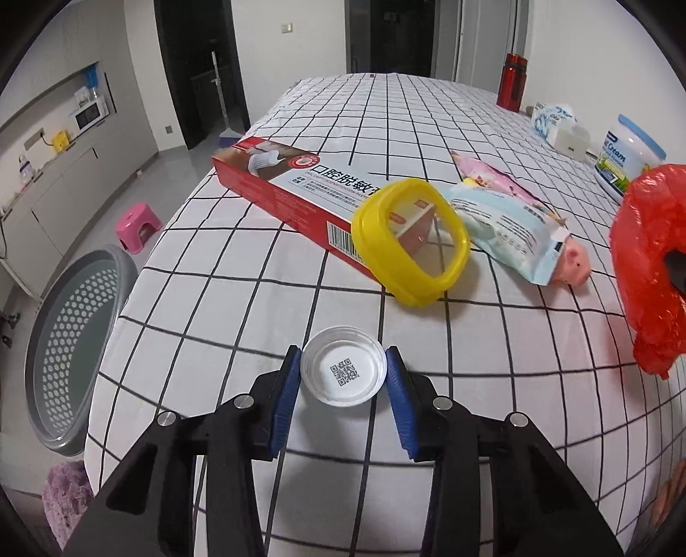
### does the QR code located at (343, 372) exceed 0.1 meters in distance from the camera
Yep

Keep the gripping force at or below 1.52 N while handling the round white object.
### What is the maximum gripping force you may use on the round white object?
The maximum gripping force is 1.52 N.

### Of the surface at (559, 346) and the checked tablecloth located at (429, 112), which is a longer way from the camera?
The checked tablecloth located at (429, 112)

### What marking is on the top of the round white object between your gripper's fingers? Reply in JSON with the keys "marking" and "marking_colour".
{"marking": "QR code", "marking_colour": "black"}

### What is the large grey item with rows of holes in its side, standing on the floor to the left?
A plastic basket

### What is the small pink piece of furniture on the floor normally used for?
Sitting on

